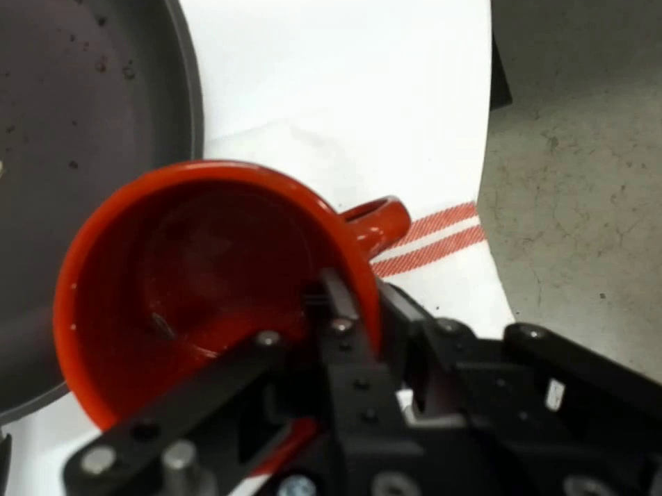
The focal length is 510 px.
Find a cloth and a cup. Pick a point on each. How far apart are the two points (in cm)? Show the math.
Cloth: at (347, 78), depth ≈ 28.6 cm
Cup: at (202, 250), depth ≈ 20.7 cm
Offset across the image ≈ 12.1 cm
Depth offset = 28.6 − 20.7 = 7.9 cm
Total distance = √(offset across the image² + depth offset²) = √(12.1² + 7.9²) = 14.5 cm
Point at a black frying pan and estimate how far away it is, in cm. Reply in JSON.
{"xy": [1, 102], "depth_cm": 28.7}
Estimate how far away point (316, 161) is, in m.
0.284
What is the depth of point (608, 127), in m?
1.012
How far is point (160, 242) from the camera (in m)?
0.203
